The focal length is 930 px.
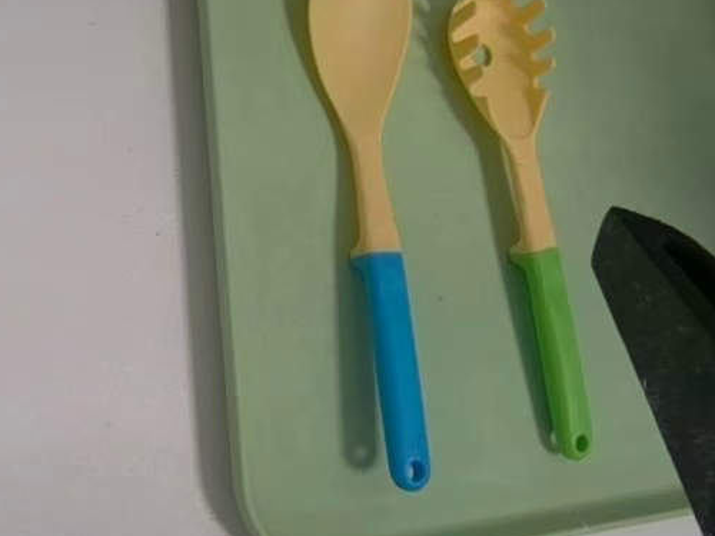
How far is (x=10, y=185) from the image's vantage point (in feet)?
0.86

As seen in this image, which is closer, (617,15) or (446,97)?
(446,97)

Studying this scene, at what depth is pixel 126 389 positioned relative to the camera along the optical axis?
27.5 centimetres

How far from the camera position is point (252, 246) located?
0.984ft

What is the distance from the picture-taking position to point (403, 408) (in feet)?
0.99

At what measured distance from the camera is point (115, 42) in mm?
284

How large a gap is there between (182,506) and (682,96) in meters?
0.27

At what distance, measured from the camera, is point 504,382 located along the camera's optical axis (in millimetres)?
349

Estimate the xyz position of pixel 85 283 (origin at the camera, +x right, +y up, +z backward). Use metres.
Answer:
(-0.082, -0.005, -0.271)

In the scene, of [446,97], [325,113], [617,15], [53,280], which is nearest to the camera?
[53,280]

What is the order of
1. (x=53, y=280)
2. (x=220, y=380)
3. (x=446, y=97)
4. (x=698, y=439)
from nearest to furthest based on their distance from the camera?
(x=698, y=439) < (x=53, y=280) < (x=220, y=380) < (x=446, y=97)

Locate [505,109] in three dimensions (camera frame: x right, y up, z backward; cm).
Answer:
(5.1, 5.7, -35.0)

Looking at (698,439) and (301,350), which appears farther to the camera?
(301,350)

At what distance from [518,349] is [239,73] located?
0.468ft

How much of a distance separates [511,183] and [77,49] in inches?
6.60

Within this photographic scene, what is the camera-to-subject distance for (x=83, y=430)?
0.873 feet

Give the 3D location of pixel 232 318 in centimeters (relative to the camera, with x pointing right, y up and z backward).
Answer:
(-3.9, -1.5, -28.4)

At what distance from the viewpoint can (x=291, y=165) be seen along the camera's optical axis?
0.31 metres

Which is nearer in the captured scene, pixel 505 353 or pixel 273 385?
pixel 273 385

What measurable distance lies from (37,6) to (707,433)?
235 mm

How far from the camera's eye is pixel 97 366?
0.887 feet

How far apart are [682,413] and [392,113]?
237mm

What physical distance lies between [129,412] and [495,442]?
0.449 feet
